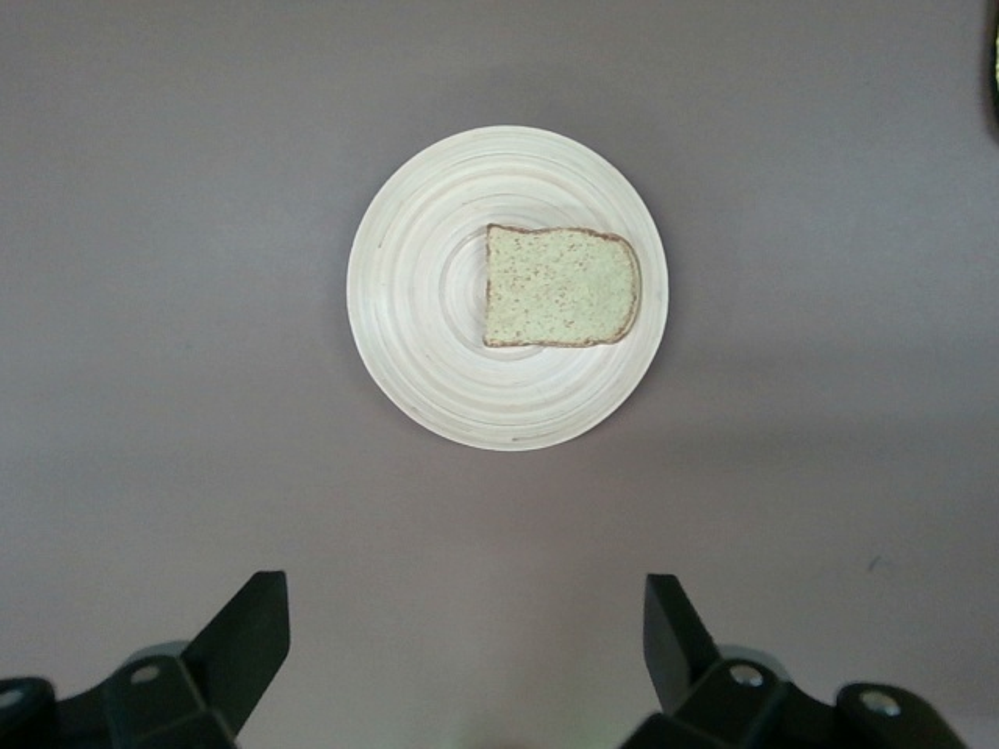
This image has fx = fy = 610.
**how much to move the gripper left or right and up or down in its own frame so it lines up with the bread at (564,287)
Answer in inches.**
right 2.6 in, up 4.5 in

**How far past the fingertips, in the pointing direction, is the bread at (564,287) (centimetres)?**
41.6 cm

